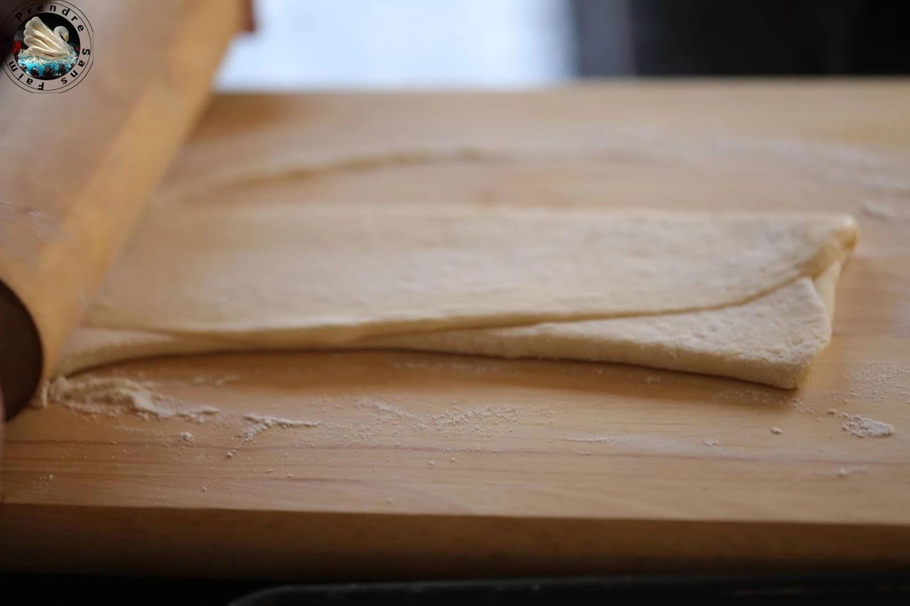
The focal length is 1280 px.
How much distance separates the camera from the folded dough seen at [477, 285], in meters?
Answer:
Approximately 0.440 m.
